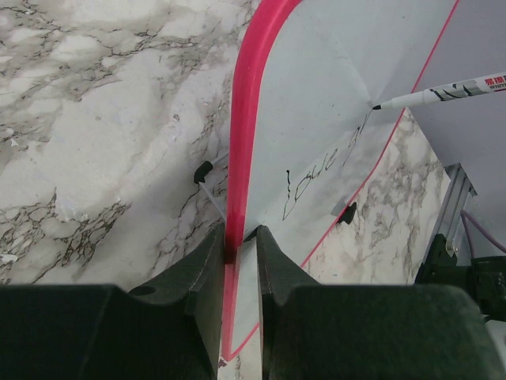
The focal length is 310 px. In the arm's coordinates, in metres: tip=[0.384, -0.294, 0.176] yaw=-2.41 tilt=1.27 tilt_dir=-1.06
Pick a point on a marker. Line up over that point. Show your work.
Marker: at (491, 83)
Going straight down, the gripper lands at: (148, 262)
Offset right in the image ≈ 0.116 m
Offset up in the image ≈ 0.086 m
Image right, in the arm's axes = (cos(yaw), sin(yaw)) = (cos(-2.41), sin(-2.41)) = (-0.744, -0.668)
Image up, in the arm's axes = (-sin(yaw), cos(yaw)) = (0.668, -0.744)
Move = offset right × image right + offset up × image up = 0.116 × (-0.744, -0.668) + 0.086 × (0.668, -0.744) = (-0.029, -0.141) m
New position = tip + move = (0.384, -0.294) + (-0.029, -0.141) = (0.355, -0.435) m
Distance to move = √((-0.029)² + (-0.141)²) = 0.144 m
Lined up already (within 0.02 m)? 0.144 ≥ 0.02, so no
